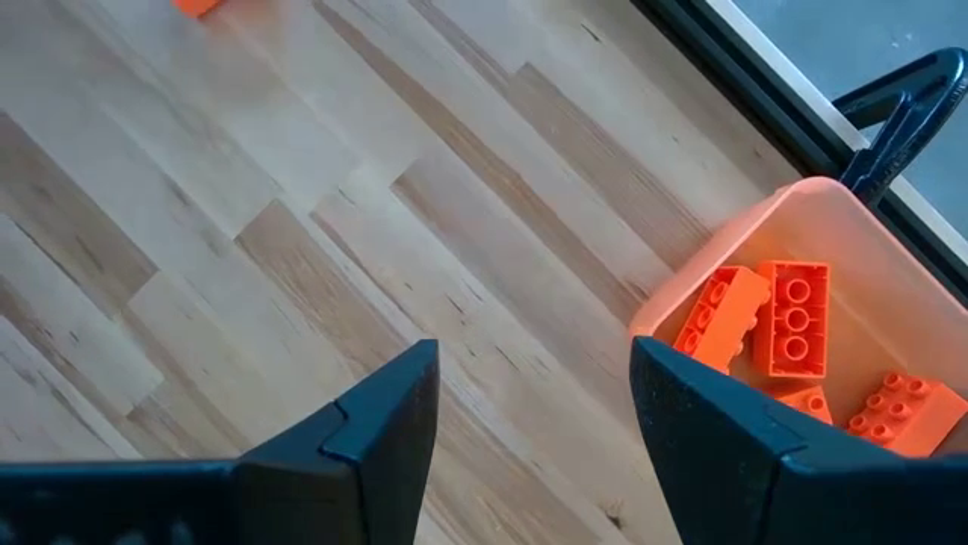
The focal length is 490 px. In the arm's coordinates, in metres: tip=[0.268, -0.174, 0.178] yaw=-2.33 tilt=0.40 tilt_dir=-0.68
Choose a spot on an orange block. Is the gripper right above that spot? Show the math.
Orange block: pixel (734, 294)
Going straight down, the gripper lands at: (522, 315)
Error right in the picture ≈ 0.114 m
Error up in the picture ≈ 0.013 m
Picture right, in the arm's axes = (cos(yaw), sin(yaw)) = (cos(-2.33), sin(-2.33)) = (-0.688, -0.725)
Picture up, in the arm's axes = (-sin(yaw), cos(yaw)) = (0.725, -0.688)
Move = error right × picture right + error up × picture up = 0.114 × (-0.688, -0.725) + 0.013 × (0.725, -0.688) = (-0.069, -0.092) m
Goal = tip + move = (0.268, -0.174) + (-0.069, -0.092) = (0.199, -0.266) m
Distance to move = √((-0.069)² + (-0.092)²) = 0.115 m
Lined up (within 0.02 m)? 0.115 ≥ 0.02, so no
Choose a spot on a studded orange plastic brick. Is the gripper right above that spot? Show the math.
Studded orange plastic brick: pixel (791, 327)
Going straight down, the gripper lands at: (522, 315)
Error right in the picture ≈ 0.153 m
Error up in the picture ≈ -0.005 m
Picture right, in the arm's axes = (cos(yaw), sin(yaw)) = (cos(-2.33), sin(-2.33)) = (-0.688, -0.725)
Picture up, in the arm's axes = (-sin(yaw), cos(yaw)) = (0.725, -0.688)
Move = error right × picture right + error up × picture up = 0.153 × (-0.688, -0.725) + (-0.005) × (0.725, -0.688) = (-0.109, -0.107) m
Goal = tip + move = (0.268, -0.174) + (-0.109, -0.107) = (0.159, -0.281) m
Distance to move = √((-0.109)² + (-0.107)²) = 0.153 m
Lined up (within 0.02 m)? 0.153 ≥ 0.02, so no
